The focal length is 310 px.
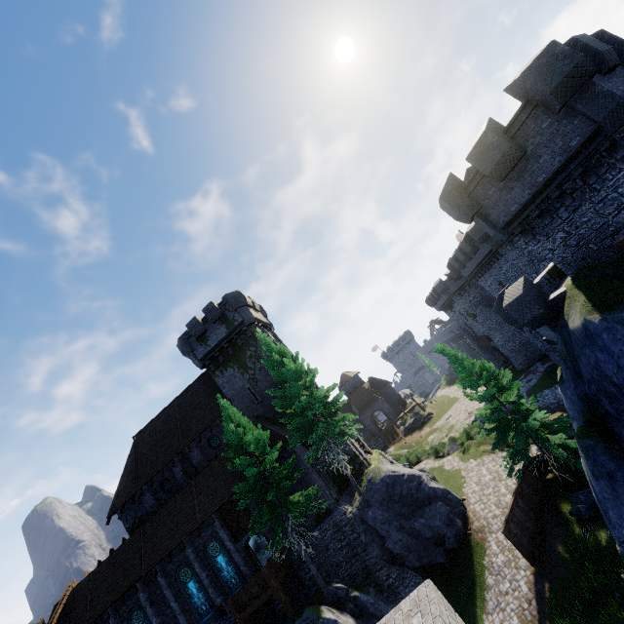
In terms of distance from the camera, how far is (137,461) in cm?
3081

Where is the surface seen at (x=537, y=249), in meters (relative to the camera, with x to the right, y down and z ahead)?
(10.25, -2.86, 14.17)

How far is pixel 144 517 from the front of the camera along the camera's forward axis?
28.4 m

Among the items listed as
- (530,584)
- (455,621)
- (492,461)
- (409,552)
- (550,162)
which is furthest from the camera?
(492,461)

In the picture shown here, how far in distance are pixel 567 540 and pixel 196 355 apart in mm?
28950

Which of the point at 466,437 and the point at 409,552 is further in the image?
the point at 466,437

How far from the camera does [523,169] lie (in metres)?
12.7

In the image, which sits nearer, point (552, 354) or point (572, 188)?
point (572, 188)

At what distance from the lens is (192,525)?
24125 mm

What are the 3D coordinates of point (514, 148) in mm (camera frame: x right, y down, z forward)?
(7903, -6379, 12188)

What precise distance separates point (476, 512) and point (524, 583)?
550 cm

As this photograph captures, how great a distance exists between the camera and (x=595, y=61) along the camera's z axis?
37.3 ft

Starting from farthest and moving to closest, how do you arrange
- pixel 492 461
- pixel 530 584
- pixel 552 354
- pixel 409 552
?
pixel 552 354
pixel 492 461
pixel 409 552
pixel 530 584

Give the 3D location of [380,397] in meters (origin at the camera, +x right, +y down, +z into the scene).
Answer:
(13.75, 17.06, 62.41)

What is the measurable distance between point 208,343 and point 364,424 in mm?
43363

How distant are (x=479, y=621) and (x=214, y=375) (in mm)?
24619

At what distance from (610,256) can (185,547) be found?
31464 millimetres

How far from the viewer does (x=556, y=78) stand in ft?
34.4

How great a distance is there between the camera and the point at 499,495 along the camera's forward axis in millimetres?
20922

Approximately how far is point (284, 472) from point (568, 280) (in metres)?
19.5

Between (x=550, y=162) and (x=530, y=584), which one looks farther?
(x=530, y=584)

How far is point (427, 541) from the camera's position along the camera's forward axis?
64.0ft

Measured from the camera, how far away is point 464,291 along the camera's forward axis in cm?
4869
